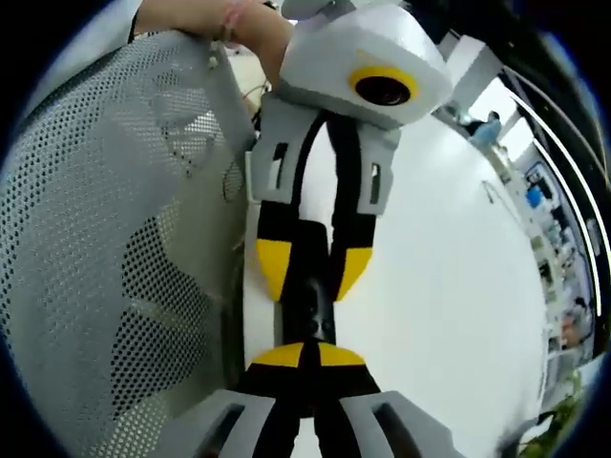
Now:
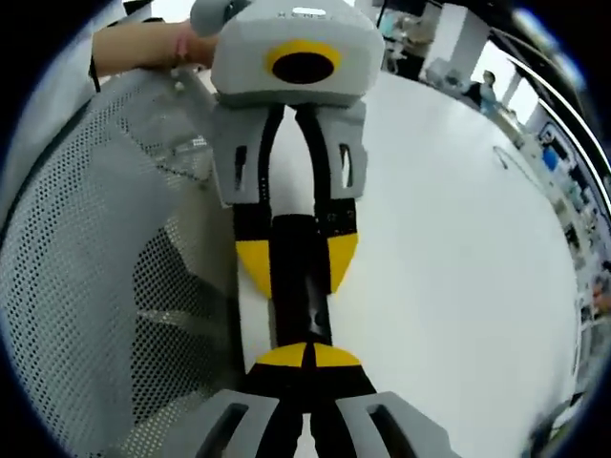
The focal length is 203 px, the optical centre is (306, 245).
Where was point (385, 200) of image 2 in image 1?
[386, 217]
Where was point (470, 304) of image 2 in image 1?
[452, 321]
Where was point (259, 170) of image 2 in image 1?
[296, 171]
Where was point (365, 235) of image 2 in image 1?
hidden
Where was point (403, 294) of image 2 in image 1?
[397, 307]
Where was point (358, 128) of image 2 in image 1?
[390, 152]
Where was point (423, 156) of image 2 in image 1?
[420, 180]
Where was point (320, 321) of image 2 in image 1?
[326, 327]
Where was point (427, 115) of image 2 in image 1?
[425, 142]
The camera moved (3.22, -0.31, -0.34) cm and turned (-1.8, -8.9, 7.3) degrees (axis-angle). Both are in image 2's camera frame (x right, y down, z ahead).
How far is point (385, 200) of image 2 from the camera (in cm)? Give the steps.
Match in image 1: (386, 217)
Lens distortion: small
Corrected for the turn = (386, 217) rotated by (1.8, 8.9, -7.3) degrees = (421, 195)
Disparity in x = 421 - 385 = 36 px
Pixels from centre = 421 - 306 = 115 px
Depth = (focal length × move right - pixels from centre × move ahead) / disparity = (203 × 3.22 - 115 × (-0.34)) / 36 = (653.66 - (-39.1)) / 36 = 692.76 / 36 = 19.2 cm
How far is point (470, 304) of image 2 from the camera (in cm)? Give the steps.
Match in image 1: (452, 321)
Lens distortion: too large to triangulate
Depth ≈ 15.5 cm
